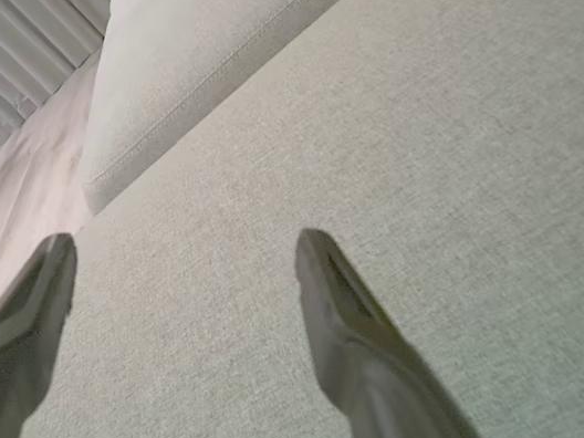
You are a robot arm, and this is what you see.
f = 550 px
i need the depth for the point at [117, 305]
31.8 centimetres

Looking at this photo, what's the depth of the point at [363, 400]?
7.8 centimetres

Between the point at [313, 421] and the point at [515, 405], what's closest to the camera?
the point at [515, 405]

